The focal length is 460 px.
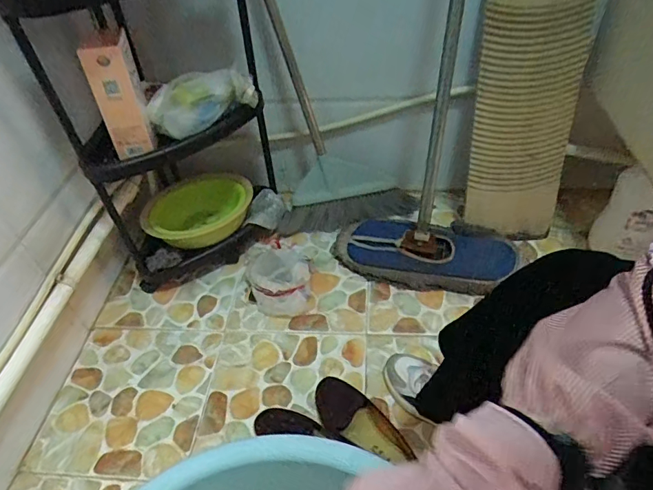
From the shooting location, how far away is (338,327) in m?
0.949

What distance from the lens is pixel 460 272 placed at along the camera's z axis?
994 millimetres

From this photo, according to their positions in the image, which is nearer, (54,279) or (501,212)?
(54,279)

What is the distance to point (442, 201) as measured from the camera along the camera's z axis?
43.63 inches

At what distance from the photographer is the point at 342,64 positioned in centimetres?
114.9

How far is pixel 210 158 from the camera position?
1035 millimetres

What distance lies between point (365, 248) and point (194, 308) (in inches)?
15.78

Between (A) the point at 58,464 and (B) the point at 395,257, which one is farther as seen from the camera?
(B) the point at 395,257

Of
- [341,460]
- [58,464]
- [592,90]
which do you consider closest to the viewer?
[341,460]

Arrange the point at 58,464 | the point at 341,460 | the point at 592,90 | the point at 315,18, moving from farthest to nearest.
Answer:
the point at 315,18 → the point at 592,90 → the point at 58,464 → the point at 341,460

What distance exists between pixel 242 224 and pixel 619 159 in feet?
2.605

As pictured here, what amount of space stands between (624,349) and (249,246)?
2.923 ft

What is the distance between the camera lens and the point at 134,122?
30.75 inches

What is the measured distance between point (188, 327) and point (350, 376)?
1.192 ft

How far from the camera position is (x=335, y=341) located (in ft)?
3.066

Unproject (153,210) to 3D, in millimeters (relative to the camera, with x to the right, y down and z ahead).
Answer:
(-402, -81, 1074)

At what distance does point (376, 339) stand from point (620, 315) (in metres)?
0.628

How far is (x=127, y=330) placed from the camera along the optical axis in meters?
0.992

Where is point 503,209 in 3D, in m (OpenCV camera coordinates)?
(0.419, -0.084, 1.093)

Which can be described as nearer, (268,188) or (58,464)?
(58,464)

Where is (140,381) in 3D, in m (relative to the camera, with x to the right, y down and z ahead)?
(-0.365, 0.268, 0.907)

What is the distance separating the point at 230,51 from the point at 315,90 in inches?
20.23

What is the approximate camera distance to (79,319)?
0.946 metres
